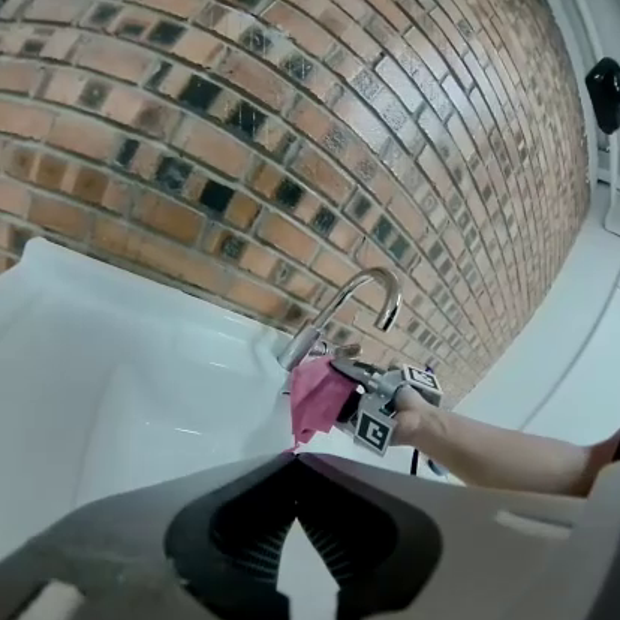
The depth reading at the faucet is 17 inches.
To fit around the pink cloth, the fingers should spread 4 inches.
